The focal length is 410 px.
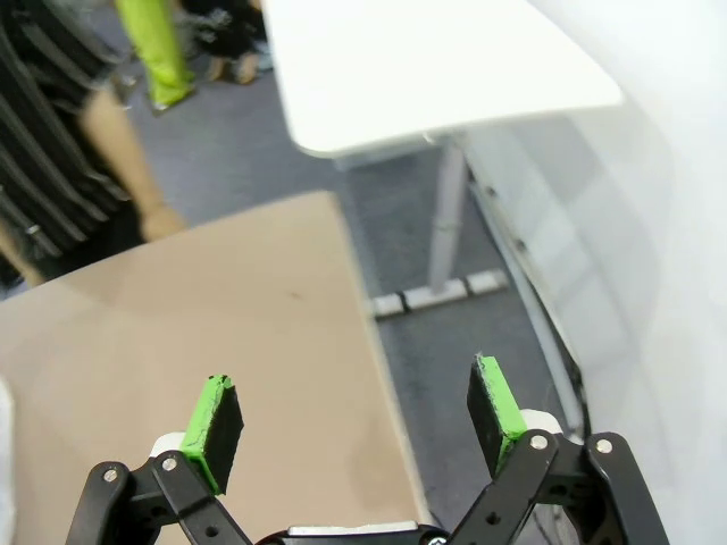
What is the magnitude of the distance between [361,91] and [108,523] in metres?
0.72

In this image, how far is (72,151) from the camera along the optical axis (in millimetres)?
557

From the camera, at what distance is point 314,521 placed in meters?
0.36

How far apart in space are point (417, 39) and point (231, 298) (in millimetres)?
659

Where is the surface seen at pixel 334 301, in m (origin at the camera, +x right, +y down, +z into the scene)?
(-0.035, 0.025, 0.486)

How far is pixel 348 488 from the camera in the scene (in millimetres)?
377

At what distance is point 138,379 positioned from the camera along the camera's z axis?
0.46 metres

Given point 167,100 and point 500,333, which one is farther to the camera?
point 167,100

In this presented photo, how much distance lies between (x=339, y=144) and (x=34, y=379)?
60.0 centimetres

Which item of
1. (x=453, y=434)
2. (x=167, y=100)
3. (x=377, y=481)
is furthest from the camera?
(x=167, y=100)

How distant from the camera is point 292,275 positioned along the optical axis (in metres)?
0.51

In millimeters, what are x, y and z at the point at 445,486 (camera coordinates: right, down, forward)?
(274, 693, 1249)

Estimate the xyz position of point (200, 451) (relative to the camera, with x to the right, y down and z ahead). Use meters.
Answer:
(-0.041, 0.043, 0.092)

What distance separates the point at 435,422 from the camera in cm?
136.1

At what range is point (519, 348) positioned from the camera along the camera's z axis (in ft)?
4.80

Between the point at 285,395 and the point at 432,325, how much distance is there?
115.8 cm

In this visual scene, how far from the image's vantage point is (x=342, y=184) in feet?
6.07

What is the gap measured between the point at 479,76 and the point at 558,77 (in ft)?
0.54

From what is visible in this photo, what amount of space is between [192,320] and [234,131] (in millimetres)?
1957

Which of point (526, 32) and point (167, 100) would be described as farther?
point (167, 100)

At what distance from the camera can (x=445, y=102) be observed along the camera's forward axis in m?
0.64

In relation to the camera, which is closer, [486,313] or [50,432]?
[50,432]

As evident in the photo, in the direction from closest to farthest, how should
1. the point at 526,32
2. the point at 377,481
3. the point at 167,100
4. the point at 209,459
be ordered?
the point at 209,459 < the point at 377,481 < the point at 526,32 < the point at 167,100
